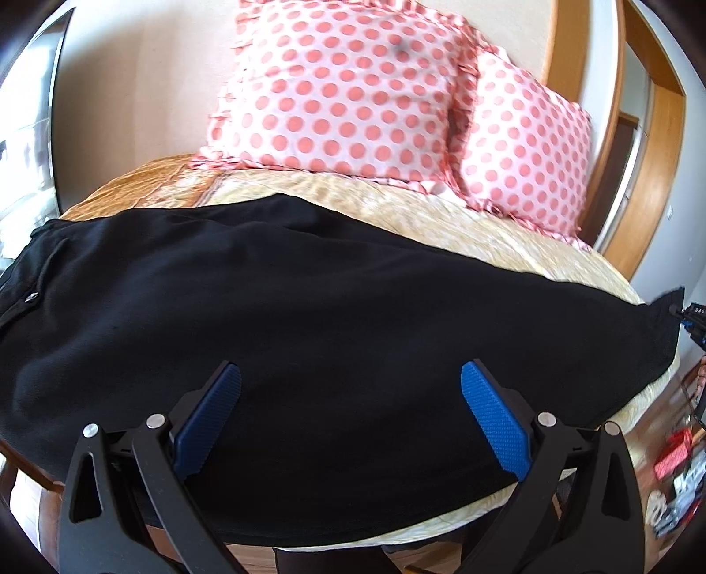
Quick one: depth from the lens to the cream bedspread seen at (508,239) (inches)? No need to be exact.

15 in.

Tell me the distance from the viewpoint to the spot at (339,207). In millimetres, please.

322 mm.

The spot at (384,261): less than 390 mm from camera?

Yes.

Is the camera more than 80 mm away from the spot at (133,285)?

Yes.

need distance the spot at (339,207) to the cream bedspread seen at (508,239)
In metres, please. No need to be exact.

0.28 m.

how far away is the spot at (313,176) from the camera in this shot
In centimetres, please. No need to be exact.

42 cm.

